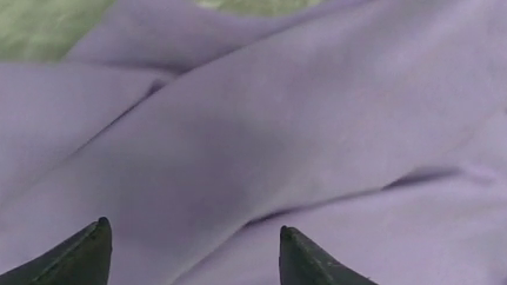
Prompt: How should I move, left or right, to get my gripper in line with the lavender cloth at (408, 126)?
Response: Right.

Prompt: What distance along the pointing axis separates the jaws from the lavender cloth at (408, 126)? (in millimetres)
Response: 77 millimetres.

